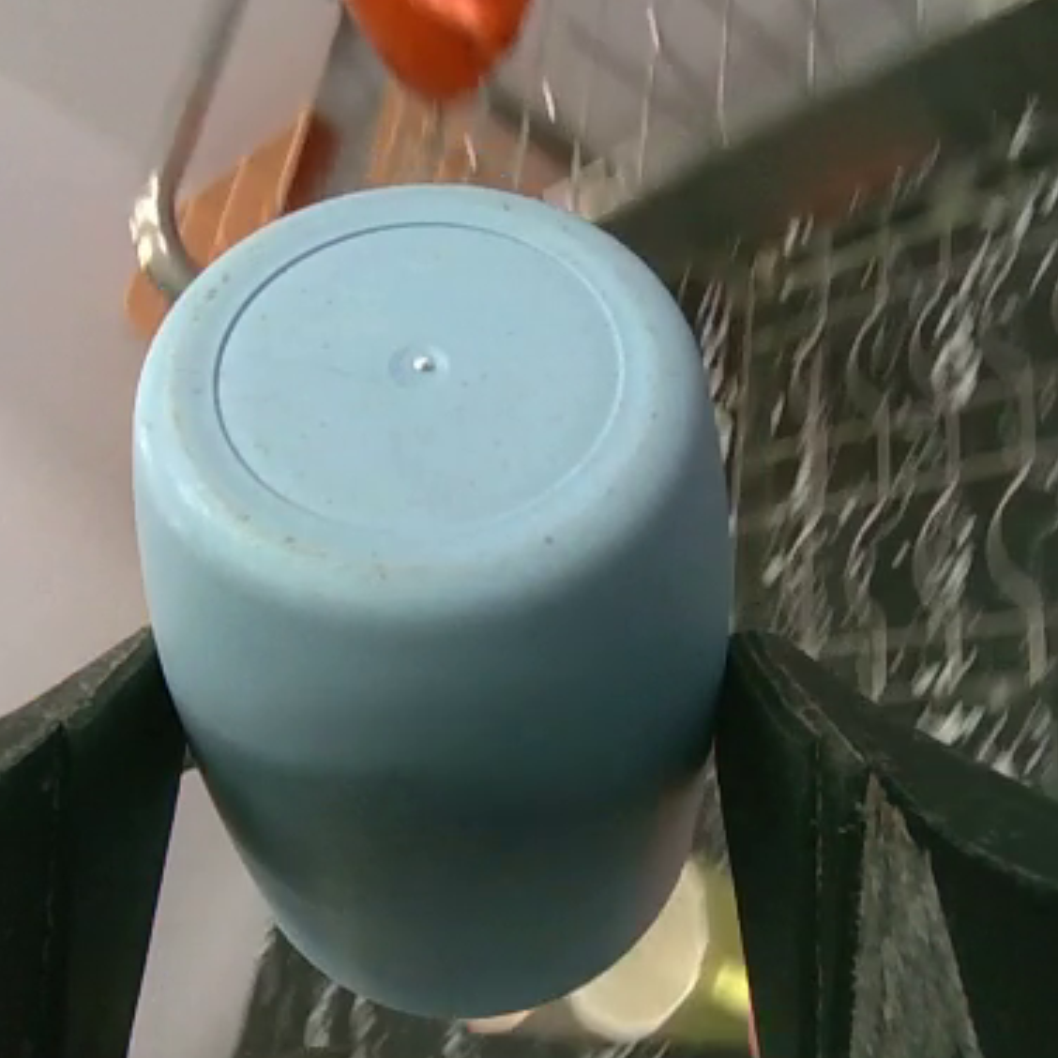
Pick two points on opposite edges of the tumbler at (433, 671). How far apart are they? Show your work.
Physical size ≈ 10.1 cm
Edges: (433, 187), (433, 1017)
Apparent size = 1017 − 187 = 830 px
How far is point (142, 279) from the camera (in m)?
0.916
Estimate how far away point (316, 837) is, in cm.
11.5
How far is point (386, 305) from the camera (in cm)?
11.2
